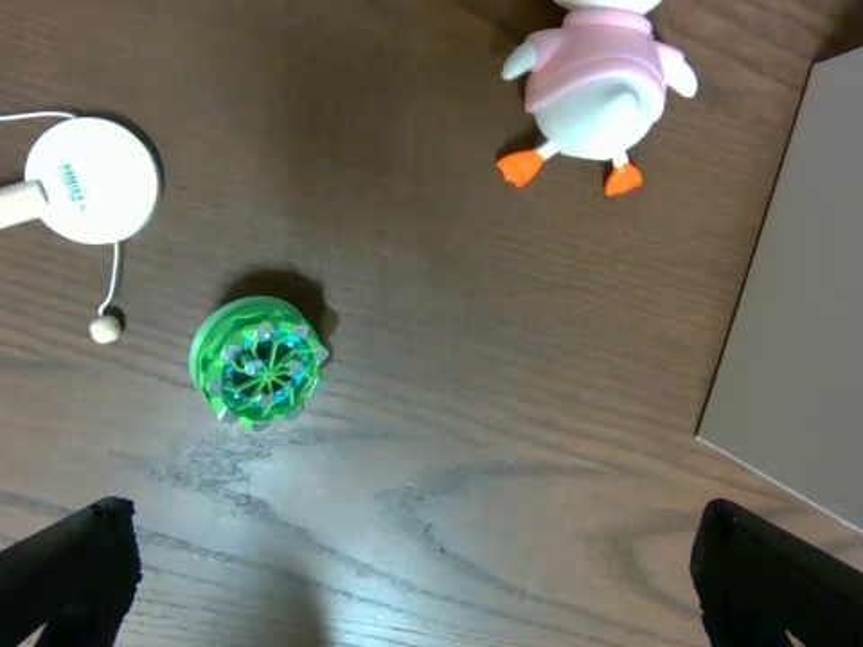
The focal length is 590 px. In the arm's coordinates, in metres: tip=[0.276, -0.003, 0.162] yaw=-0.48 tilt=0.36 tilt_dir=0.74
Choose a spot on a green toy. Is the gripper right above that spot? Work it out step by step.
Green toy: pixel (261, 353)
Going straight down, the gripper lands at: (357, 353)
Gap right in the image ≈ -0.038 m
Gap up in the image ≈ 0.006 m
Image right, in the arm's axes = (cos(yaw), sin(yaw)) = (cos(-0.48), sin(-0.48)) = (0.887, -0.462)
Image up, in the arm's axes = (-sin(yaw), cos(yaw)) = (0.462, 0.887)
Move = gap right × image right + gap up × image up = -0.038 × (0.887, -0.462) + 0.006 × (0.462, 0.887) = (-0.031, 0.023) m
Goal = tip + move = (0.276, -0.003) + (-0.031, 0.023) = (0.245, 0.020) m
Length of the move = √((-0.031)² + 0.023²) = 0.039 m
Lined up (within 0.02 m)? 0.039 ≥ 0.02, so no
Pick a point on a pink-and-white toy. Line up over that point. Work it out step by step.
Pink-and-white toy: pixel (601, 65)
Going straight down, the gripper lands at: (357, 353)
Gap right in the image ≈ 0.088 m
Gap up in the image ≈ 0.115 m
Image right, in the arm's axes = (cos(yaw), sin(yaw)) = (cos(-0.48), sin(-0.48)) = (0.887, -0.462)
Image up, in the arm's axes = (-sin(yaw), cos(yaw)) = (0.462, 0.887)
Move = gap right × image right + gap up × image up = 0.088 × (0.887, -0.462) + 0.115 × (0.462, 0.887) = (0.131, 0.061) m
Goal = tip + move = (0.276, -0.003) + (0.131, 0.061) = (0.407, 0.058) m
Length of the move = √(0.131² + 0.061²) = 0.145 m
Lined up before moving (within 0.02 m)? 0.145 ≥ 0.02, so no
